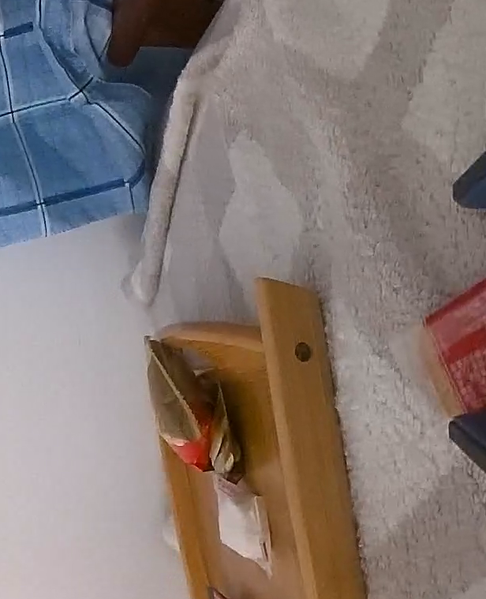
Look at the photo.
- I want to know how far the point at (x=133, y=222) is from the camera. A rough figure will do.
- 0.67 m.
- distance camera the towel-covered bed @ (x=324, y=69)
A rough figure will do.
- 0.22 m.
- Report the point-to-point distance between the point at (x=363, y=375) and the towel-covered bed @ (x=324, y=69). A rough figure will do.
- 0.12 m.
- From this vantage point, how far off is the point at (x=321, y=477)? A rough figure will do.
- 0.23 m.
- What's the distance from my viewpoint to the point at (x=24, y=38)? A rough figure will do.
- 0.47 m.
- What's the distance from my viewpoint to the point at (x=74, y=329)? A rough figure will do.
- 0.64 m.
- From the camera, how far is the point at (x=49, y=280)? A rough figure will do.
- 0.63 m.
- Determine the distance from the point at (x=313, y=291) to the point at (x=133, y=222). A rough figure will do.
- 0.46 m.
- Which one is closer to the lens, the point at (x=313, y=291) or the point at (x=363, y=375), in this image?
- The point at (x=363, y=375).
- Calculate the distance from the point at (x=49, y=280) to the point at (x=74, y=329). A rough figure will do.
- 0.06 m.
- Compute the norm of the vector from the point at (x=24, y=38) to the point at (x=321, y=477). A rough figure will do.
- 0.46 m.
